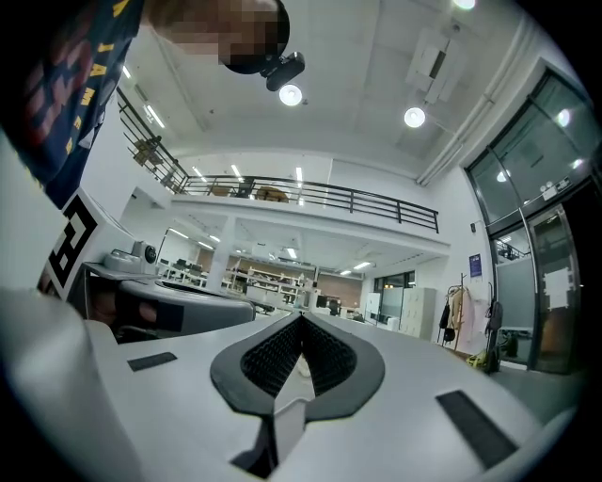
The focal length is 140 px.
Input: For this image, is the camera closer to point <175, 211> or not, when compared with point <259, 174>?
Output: Yes
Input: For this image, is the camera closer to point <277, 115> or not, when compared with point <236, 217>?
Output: No
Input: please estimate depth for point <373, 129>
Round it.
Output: 328 centimetres
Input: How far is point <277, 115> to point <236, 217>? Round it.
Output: 361 centimetres
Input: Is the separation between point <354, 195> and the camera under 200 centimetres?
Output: No
